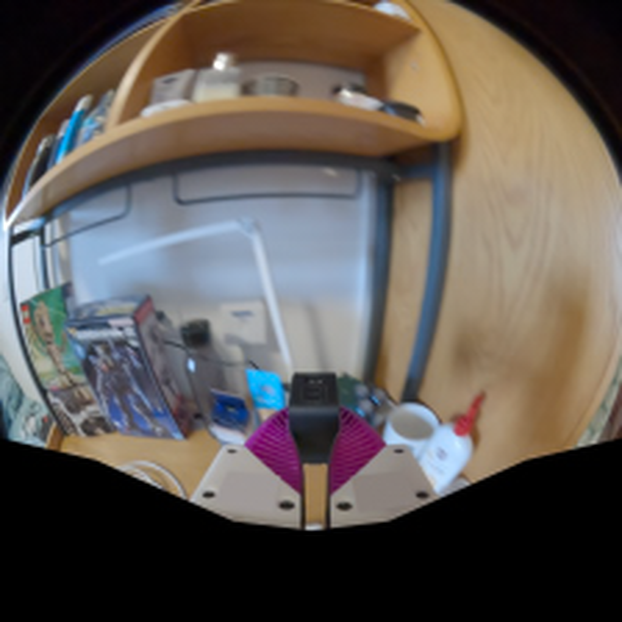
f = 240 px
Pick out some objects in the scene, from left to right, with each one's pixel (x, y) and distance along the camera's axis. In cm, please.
robot model kit box: [118, 342]; 29.6 cm
blue packet: [229, 409]; 37.6 cm
blue packet: [265, 387]; 37.9 cm
white mug: [412, 423]; 38.6 cm
white glue bottle: [448, 451]; 26.8 cm

